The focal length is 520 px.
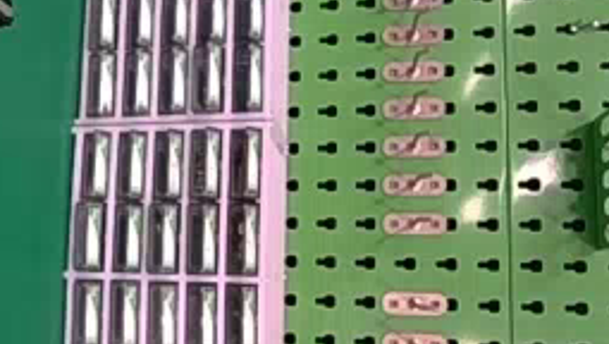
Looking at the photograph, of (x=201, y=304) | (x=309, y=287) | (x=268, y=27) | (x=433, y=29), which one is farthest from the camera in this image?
(x=433, y=29)

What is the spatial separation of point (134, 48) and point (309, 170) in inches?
10.31

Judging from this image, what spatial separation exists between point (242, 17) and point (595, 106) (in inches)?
17.48

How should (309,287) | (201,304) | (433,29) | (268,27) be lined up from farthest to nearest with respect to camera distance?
1. (433,29)
2. (309,287)
3. (268,27)
4. (201,304)

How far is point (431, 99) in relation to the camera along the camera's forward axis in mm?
688

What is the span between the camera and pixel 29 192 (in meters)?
0.483

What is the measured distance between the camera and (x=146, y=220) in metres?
0.533

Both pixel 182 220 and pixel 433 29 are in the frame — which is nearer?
pixel 182 220

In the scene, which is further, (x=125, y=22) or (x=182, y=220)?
(x=125, y=22)

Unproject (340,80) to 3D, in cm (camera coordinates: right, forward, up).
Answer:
(4.6, 70.6, 12.1)

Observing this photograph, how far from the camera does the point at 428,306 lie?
63.7cm

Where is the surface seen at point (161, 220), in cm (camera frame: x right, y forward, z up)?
(-15.2, 53.6, -5.2)

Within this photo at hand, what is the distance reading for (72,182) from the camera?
0.553m

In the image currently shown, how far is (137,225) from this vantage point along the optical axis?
1.747 feet

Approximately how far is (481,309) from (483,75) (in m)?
0.296

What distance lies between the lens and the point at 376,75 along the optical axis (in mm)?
714

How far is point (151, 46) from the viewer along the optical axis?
1.884 feet

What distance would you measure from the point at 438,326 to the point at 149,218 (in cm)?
37.0

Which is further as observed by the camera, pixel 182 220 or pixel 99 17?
pixel 99 17

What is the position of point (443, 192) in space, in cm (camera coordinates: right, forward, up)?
(17.3, 66.4, -2.7)

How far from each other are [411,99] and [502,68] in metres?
0.119

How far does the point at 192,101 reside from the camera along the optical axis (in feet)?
1.830

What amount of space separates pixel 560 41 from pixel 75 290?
656mm
